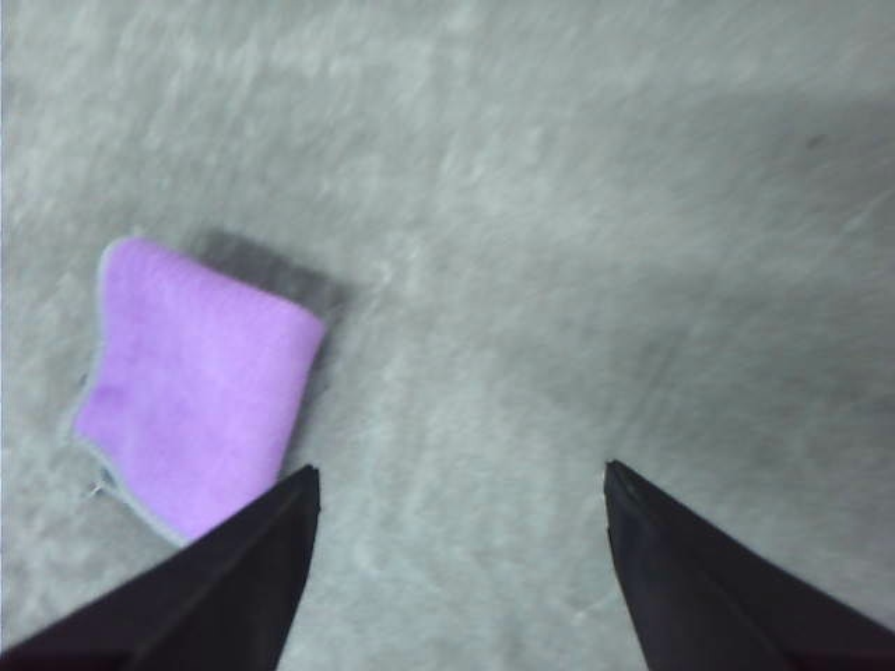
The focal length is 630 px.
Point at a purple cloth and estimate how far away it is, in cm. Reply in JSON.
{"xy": [190, 406], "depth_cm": 27.2}
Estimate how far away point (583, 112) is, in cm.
26.6
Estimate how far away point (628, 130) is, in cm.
25.6
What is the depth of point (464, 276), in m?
0.271
